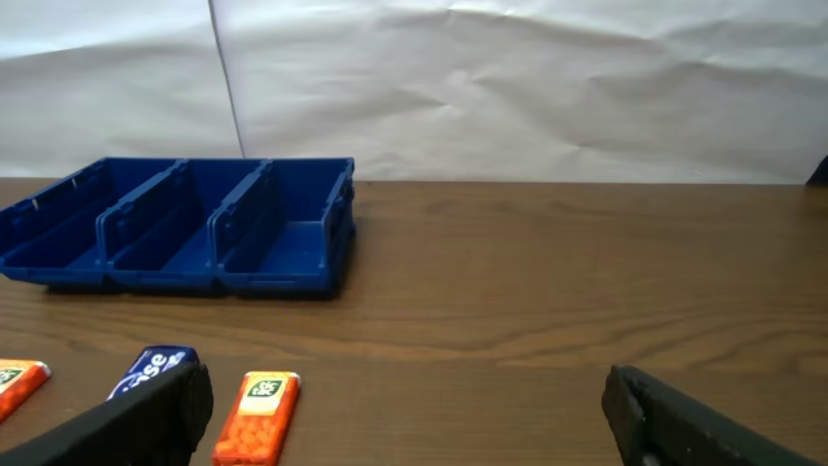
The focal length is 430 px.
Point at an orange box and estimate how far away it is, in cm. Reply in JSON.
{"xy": [251, 439], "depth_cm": 24.9}
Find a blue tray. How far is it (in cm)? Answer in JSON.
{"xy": [148, 224], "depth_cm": 40.7}
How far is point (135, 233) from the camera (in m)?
0.389
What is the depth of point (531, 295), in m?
0.385
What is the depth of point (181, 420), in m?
0.085
